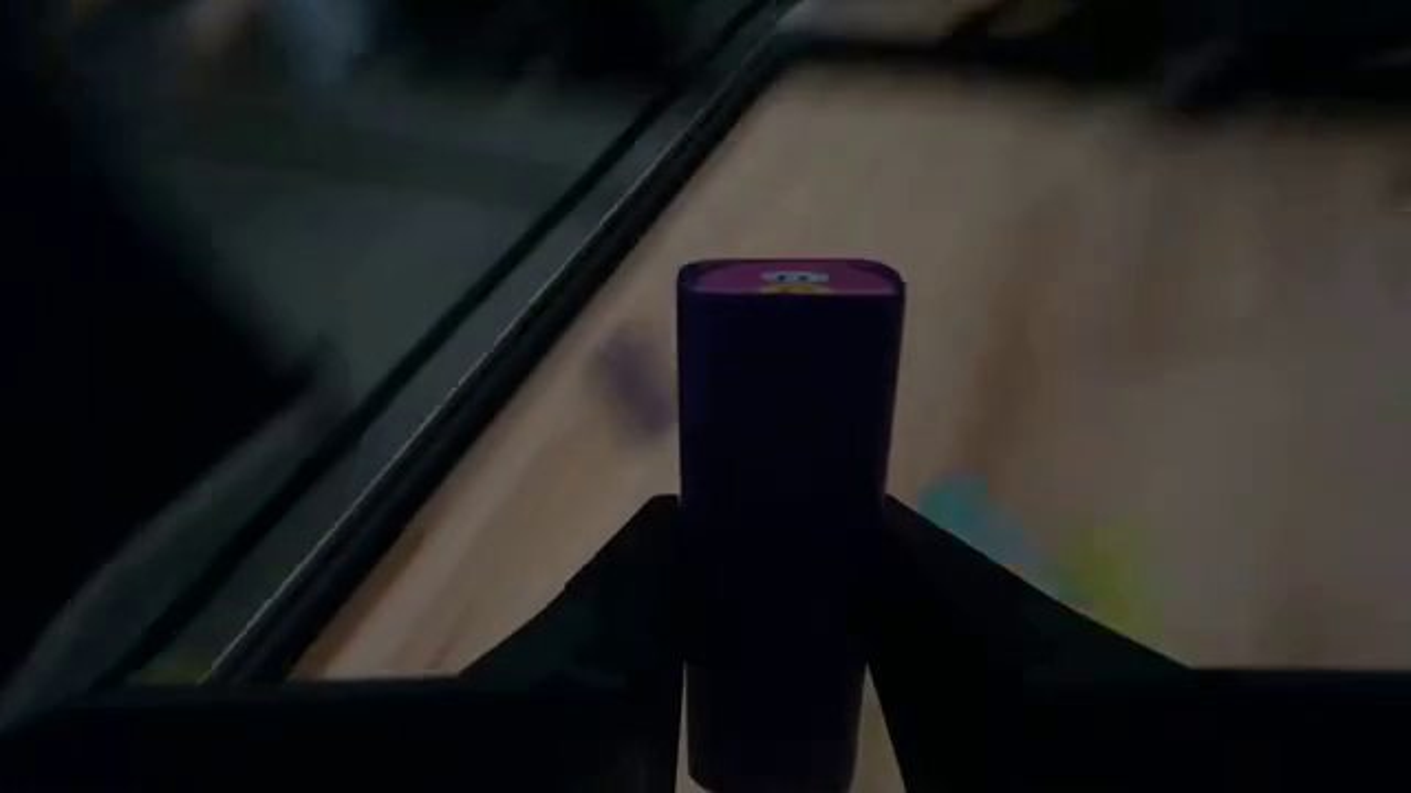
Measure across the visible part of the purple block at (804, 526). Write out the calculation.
True size ≈ 2.5 cm
Edges: (684, 526), (878, 526)
Size in pixels = 878 − 684 = 194 px
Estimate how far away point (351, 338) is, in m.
1.804
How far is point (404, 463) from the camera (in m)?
0.393
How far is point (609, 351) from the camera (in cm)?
45.2
